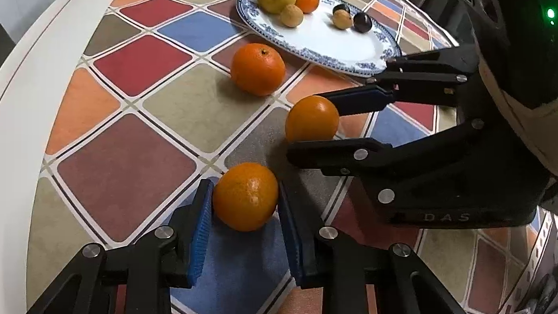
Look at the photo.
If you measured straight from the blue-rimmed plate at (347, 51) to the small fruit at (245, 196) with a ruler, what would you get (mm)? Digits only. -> 223
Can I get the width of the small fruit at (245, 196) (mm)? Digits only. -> 29
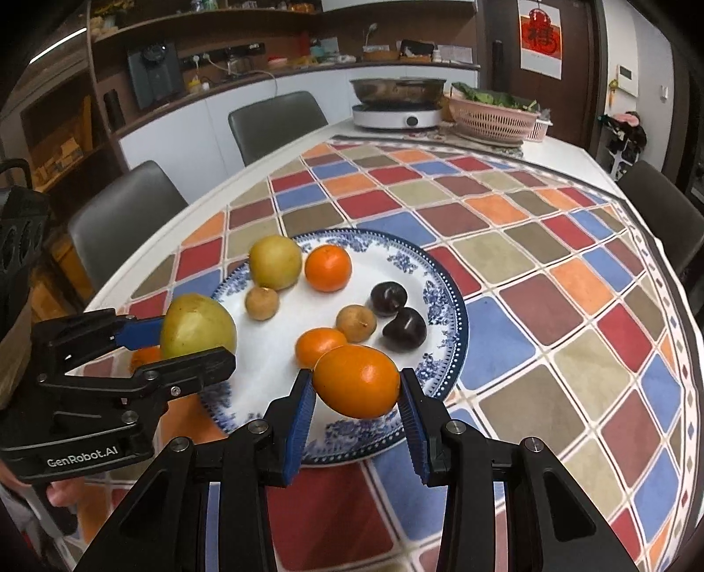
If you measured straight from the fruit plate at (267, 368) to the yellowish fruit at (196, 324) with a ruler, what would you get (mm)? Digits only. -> 75
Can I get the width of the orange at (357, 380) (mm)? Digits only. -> 36
